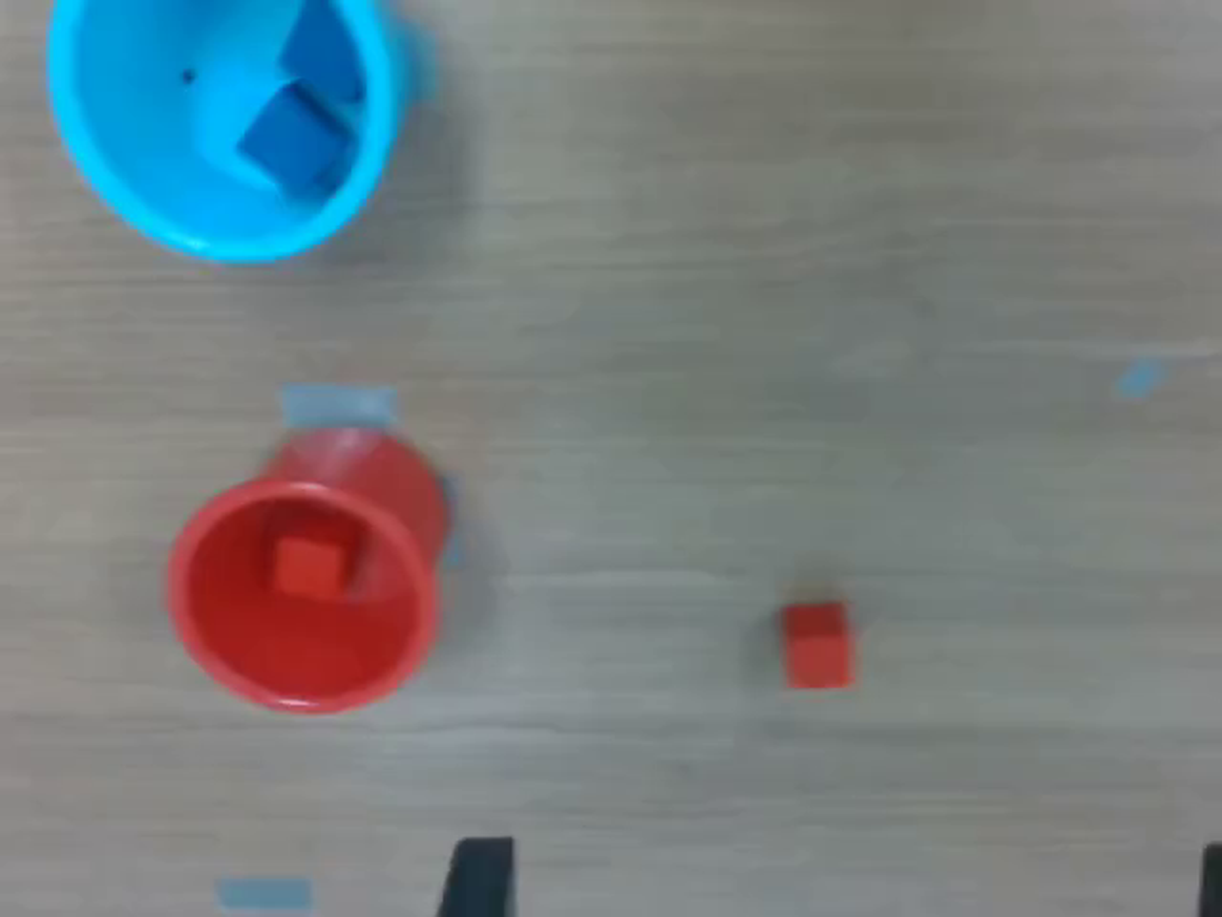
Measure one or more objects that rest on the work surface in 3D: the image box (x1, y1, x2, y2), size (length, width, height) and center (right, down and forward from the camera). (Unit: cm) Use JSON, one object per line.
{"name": "red cup", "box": [170, 428, 449, 713], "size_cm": [9.1, 9.1, 7.6], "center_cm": [-10.6, 3.5, 44.2]}

